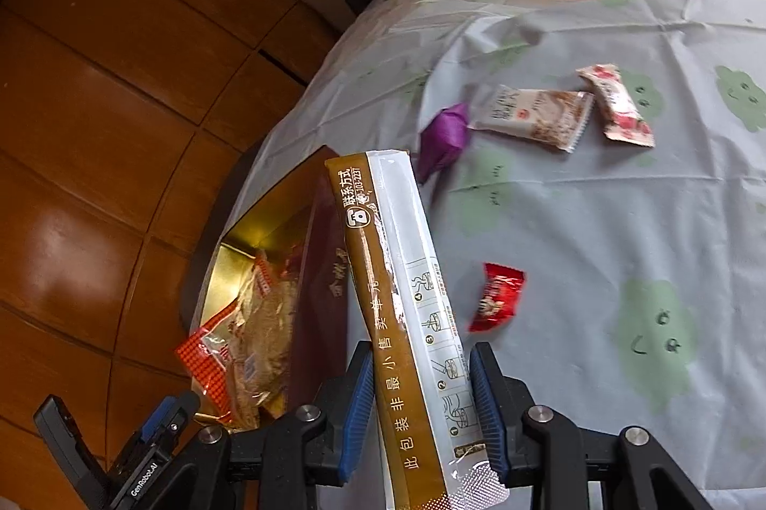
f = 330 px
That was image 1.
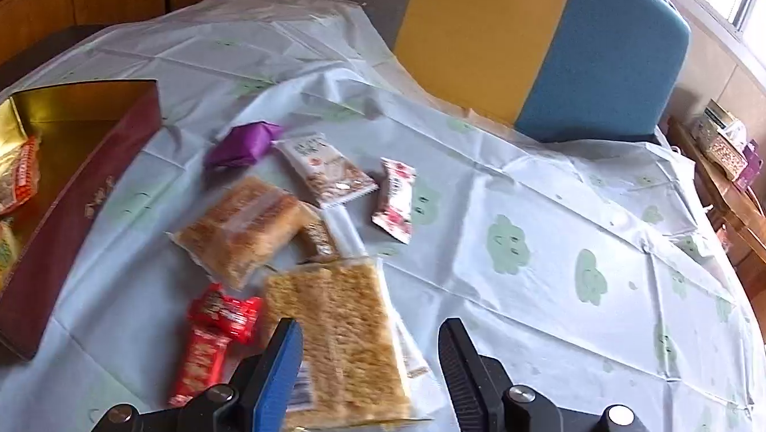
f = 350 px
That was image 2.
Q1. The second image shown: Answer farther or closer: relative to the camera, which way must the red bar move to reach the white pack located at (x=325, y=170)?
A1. farther

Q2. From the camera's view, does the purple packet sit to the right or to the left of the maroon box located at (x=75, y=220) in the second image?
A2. right

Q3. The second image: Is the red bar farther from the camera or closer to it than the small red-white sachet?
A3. closer

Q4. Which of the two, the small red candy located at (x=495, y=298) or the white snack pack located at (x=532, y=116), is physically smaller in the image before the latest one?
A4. small red candy

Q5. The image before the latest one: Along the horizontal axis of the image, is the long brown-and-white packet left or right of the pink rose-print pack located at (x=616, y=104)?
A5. left

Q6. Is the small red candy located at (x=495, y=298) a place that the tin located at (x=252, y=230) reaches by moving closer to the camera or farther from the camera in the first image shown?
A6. closer

